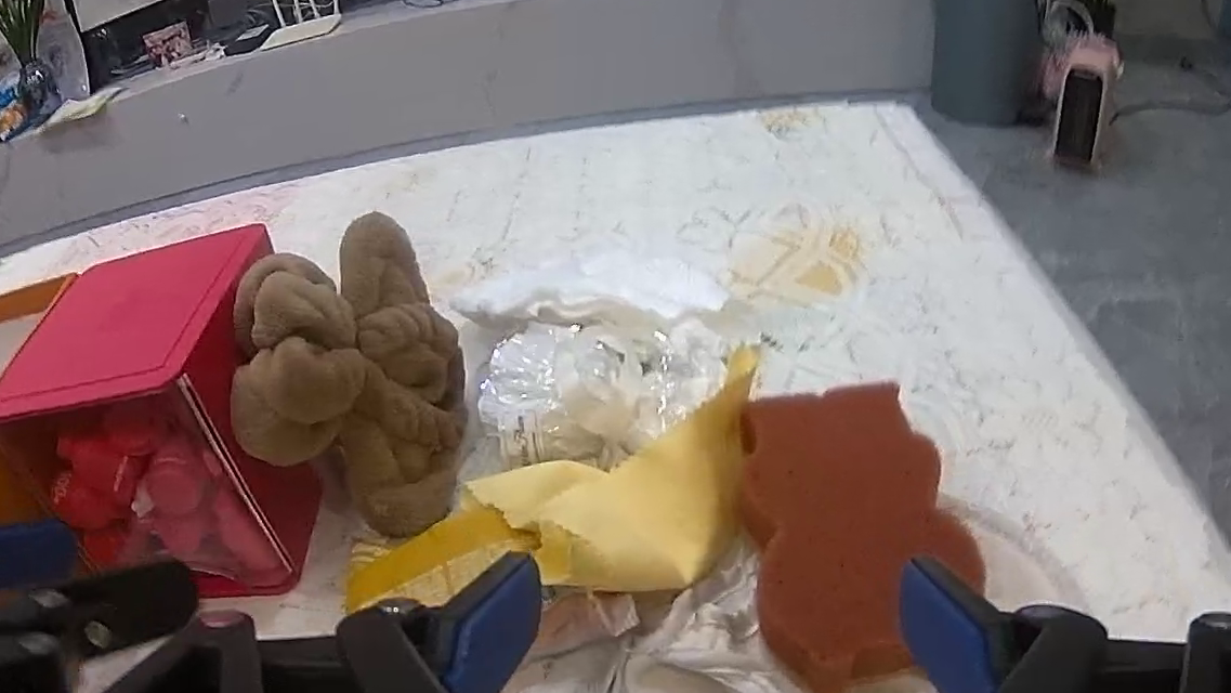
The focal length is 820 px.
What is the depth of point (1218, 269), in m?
1.160
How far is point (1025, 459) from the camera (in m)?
0.335
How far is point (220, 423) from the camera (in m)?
0.257
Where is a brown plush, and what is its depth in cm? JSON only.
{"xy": [359, 366], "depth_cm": 28.4}
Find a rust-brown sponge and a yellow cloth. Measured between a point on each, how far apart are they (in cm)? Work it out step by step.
Rust-brown sponge: at (841, 484), depth ≈ 27.6 cm
Yellow cloth: at (655, 523), depth ≈ 27.0 cm
Gap across the image ≈ 6.4 cm
Depth gap = 27.6 − 27.0 = 0.6 cm
Distance = √(gap across the image² + depth gap²) = √(6.4² + 0.6²) = 6.4 cm
